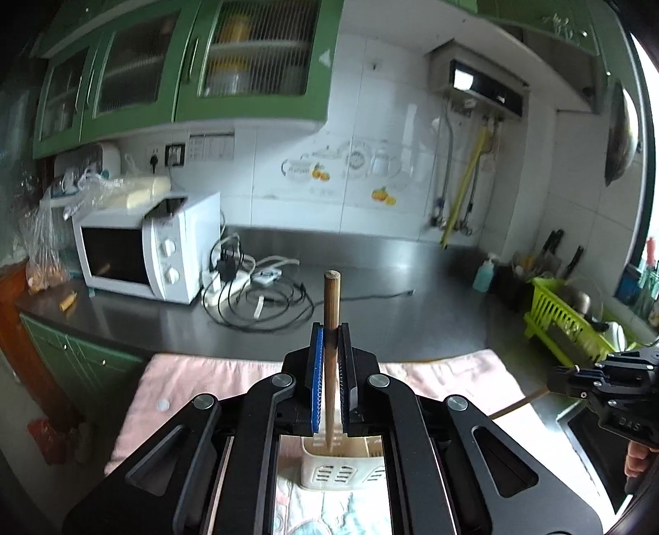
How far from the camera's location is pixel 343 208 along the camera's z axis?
907 millimetres

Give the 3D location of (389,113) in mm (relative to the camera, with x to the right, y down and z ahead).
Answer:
(201, -542, 770)

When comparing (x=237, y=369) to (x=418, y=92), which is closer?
(x=237, y=369)

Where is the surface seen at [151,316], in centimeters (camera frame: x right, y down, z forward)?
(-46.7, 13.1, 52.5)

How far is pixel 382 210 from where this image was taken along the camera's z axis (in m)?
0.927

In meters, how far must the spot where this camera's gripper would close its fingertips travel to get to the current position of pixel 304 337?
0.461

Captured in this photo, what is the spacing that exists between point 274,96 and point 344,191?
1.552 feet

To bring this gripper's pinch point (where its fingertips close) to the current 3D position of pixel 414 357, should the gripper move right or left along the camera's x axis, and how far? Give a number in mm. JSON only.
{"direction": "right", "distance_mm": 190}

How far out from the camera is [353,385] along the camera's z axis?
7.0 centimetres

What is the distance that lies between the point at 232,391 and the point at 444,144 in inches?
40.09

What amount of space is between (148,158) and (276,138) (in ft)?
1.661

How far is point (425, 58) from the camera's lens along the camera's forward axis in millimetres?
671

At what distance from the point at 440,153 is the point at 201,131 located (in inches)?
34.78

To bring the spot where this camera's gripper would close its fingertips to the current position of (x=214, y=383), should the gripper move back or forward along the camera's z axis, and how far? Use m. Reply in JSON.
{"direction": "forward", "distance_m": 0.254}

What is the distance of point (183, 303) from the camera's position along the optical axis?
587 mm

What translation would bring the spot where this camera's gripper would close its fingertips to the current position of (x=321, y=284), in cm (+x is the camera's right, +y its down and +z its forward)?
(-3.6, 2.3, 68.3)

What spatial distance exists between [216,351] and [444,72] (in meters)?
1.037

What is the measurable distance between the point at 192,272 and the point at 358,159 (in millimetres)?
650

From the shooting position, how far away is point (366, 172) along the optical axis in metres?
0.860

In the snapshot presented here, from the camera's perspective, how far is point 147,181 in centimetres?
59.5

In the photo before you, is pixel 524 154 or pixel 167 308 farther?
pixel 524 154

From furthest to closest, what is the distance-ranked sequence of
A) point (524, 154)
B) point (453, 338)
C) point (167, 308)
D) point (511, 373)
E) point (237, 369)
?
point (524, 154) > point (453, 338) > point (167, 308) > point (511, 373) > point (237, 369)

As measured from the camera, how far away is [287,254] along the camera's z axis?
0.929m

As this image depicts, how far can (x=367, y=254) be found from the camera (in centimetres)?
97.4

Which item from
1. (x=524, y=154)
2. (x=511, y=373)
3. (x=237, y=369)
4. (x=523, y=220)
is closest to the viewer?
(x=237, y=369)

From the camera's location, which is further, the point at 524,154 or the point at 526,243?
the point at 526,243

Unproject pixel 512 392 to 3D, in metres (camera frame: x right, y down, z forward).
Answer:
(0.401, 0.283, 0.407)
